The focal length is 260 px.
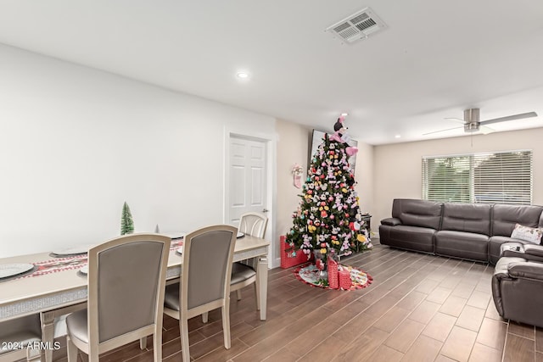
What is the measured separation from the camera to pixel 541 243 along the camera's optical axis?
4090 millimetres

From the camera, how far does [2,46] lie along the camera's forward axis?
7.03 ft

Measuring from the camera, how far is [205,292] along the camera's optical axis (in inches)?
82.9

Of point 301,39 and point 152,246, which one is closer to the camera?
point 152,246

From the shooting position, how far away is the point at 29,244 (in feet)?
7.29

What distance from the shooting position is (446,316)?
275 cm

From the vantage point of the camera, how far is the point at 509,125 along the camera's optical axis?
15.1 feet

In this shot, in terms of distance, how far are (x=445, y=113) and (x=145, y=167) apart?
421 cm

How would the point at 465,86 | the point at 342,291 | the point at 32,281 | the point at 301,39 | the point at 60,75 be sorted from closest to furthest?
the point at 32,281
the point at 301,39
the point at 60,75
the point at 465,86
the point at 342,291

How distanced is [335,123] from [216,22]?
9.24 feet

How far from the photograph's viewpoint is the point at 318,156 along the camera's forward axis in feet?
12.8

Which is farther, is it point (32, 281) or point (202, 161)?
point (202, 161)

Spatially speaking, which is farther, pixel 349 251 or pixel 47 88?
pixel 349 251

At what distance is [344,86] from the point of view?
9.68 ft

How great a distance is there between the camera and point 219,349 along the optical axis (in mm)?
2189

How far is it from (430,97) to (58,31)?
3.82 meters

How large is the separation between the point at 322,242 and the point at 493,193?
13.9 ft

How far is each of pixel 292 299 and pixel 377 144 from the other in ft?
16.9

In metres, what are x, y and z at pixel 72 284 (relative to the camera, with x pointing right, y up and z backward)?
(-1.17, -0.61, -1.55)

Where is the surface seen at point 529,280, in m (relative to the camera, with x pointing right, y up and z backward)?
(2.39, -0.92, -2.44)

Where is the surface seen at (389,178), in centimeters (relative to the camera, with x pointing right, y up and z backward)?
(306, 7, -681)

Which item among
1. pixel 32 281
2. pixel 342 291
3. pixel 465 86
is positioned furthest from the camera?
pixel 342 291

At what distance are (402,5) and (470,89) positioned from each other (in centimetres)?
200
